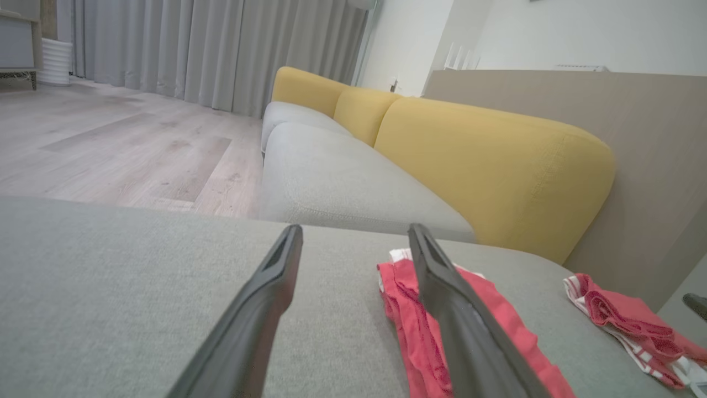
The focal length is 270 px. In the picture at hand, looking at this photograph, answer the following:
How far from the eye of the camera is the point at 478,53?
5.779ft

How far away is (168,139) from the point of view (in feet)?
5.588

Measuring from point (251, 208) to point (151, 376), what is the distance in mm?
1078

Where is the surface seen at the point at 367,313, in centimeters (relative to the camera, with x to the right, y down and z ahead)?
(1.3, 9.8, 25.9)

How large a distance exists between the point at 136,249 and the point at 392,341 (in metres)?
0.259

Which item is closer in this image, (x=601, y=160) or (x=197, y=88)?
(x=601, y=160)

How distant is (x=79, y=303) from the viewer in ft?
0.618

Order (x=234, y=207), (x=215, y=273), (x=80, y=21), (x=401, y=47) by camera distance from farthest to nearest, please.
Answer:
(x=80, y=21), (x=401, y=47), (x=234, y=207), (x=215, y=273)

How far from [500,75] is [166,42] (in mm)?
3296

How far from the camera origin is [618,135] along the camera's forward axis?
0.768 metres

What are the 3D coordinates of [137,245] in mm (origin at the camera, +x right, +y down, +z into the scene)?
(-216, 34, 265)

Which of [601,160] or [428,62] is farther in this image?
[428,62]

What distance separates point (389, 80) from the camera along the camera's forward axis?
2.366m

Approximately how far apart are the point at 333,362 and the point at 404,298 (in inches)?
3.08

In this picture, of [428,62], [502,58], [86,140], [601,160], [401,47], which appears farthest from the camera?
[401,47]

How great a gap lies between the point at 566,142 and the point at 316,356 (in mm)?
782

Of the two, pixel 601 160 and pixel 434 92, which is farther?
pixel 434 92

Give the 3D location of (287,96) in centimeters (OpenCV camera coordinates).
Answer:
(-63.2, -110.0, 258.3)

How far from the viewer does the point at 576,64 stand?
117.0 centimetres

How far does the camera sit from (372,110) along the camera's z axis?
1747 mm

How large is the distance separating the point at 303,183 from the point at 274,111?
4.849 feet

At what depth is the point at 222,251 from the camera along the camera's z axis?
29.0cm

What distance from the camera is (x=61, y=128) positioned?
137.5cm
